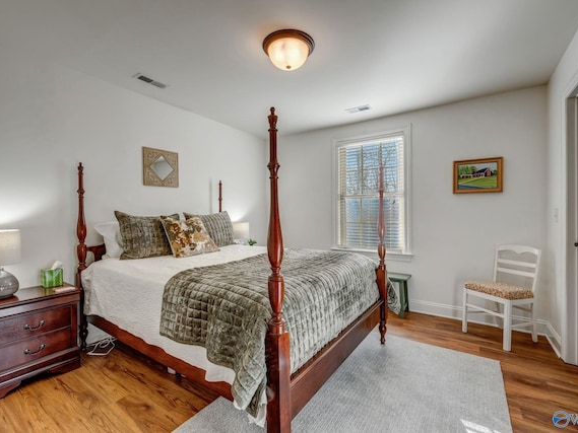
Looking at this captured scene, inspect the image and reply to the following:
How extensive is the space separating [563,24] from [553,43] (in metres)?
0.24

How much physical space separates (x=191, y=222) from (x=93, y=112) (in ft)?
4.50

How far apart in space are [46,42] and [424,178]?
3.81 metres

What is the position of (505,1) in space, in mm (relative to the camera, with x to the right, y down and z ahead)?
(1286, -1282, 1701)

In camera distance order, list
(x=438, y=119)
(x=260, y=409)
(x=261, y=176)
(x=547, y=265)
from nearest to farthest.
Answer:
(x=260, y=409) < (x=547, y=265) < (x=438, y=119) < (x=261, y=176)

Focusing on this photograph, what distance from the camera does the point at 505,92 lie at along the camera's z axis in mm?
3007

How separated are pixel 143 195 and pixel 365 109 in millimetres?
2737

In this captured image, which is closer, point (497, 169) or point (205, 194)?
point (497, 169)

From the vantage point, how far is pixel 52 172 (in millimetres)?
2469

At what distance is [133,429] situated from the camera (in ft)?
5.33

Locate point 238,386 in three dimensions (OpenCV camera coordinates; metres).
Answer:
(-0.22, 0.75, 1.27)

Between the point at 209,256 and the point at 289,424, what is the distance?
5.44 feet

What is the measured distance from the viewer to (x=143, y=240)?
2.64 meters

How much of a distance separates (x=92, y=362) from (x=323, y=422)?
1952 millimetres

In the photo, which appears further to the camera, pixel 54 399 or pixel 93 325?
pixel 93 325

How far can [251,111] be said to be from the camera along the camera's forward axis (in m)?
3.53

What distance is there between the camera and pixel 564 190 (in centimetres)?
231

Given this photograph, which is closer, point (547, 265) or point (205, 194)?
point (547, 265)

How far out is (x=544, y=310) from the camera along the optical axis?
9.35 feet

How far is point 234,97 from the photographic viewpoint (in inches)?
123

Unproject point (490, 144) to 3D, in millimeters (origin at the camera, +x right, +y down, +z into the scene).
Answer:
(2179, -784, 3102)

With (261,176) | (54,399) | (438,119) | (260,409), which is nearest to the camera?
(260,409)

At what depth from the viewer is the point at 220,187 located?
398 centimetres
